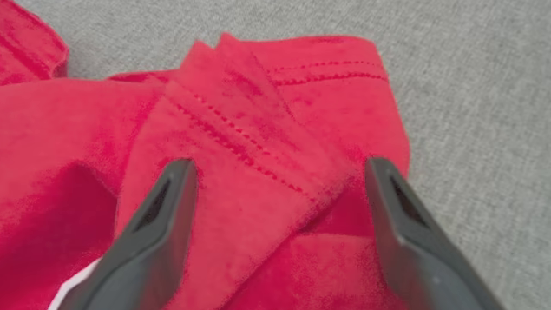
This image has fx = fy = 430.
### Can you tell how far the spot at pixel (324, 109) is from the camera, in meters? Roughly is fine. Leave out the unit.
0.13

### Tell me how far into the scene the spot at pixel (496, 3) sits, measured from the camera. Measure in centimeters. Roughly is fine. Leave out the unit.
17

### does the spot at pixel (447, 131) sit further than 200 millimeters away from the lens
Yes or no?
No

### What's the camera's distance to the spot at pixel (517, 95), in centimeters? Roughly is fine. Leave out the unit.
15

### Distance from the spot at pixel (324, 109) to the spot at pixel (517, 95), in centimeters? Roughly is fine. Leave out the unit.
8

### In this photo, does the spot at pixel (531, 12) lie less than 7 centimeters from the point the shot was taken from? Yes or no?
No

